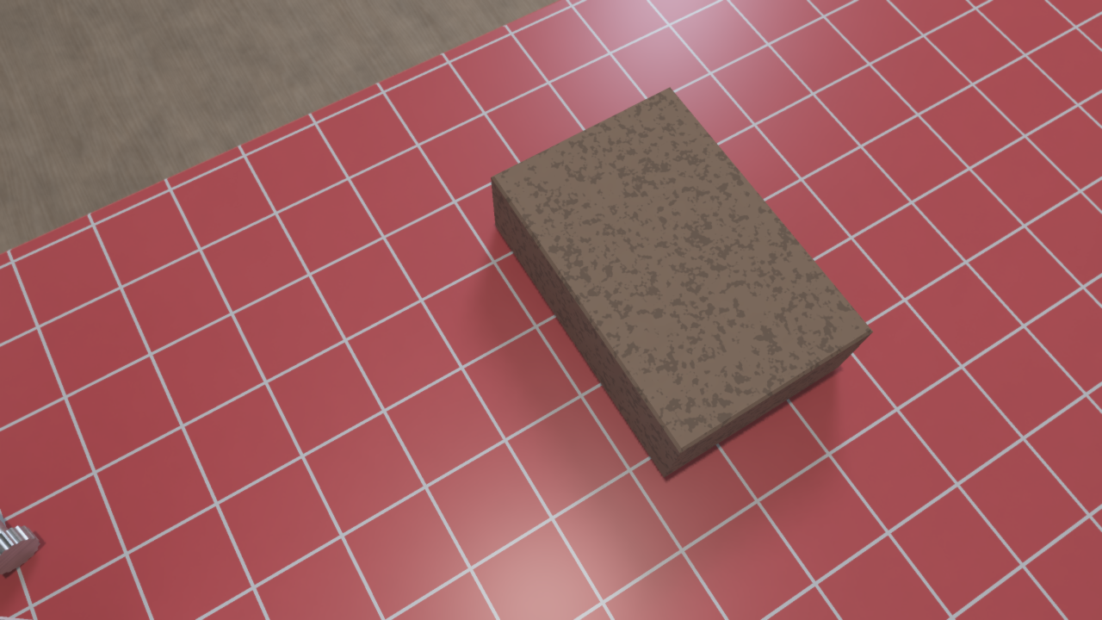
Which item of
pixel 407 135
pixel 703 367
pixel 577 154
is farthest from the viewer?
pixel 407 135

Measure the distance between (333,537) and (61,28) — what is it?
1.508 m

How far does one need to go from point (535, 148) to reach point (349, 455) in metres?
0.114

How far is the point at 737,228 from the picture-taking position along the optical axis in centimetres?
22.2

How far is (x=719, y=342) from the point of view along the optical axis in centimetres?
20.9

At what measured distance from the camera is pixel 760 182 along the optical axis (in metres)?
0.262

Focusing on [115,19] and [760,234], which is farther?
[115,19]

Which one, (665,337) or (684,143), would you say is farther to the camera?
(684,143)

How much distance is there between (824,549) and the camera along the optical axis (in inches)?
8.51

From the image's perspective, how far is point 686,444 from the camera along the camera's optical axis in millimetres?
198

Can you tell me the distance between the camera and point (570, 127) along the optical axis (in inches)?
10.63

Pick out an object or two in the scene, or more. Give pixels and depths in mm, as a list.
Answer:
- box [672, 277]: 216 mm

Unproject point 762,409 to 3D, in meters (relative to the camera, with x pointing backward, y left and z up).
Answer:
(-0.218, -0.056, -0.027)

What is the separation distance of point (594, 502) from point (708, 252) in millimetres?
74

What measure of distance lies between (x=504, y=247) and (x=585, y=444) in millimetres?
66

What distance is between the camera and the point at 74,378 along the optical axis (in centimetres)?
23.2

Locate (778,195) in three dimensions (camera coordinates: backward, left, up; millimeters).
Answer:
(-260, -73, 36)

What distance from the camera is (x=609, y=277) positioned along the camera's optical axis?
21.6 cm
